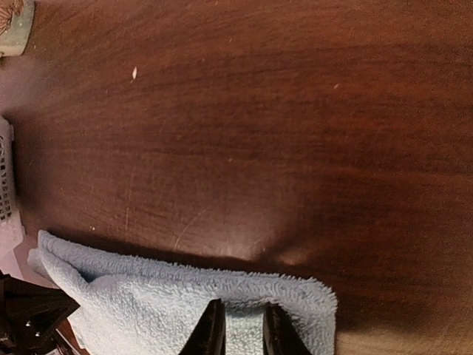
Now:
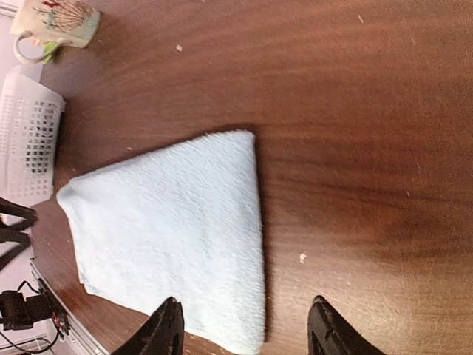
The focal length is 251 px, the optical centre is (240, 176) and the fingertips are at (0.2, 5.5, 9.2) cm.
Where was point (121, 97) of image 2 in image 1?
[66, 145]
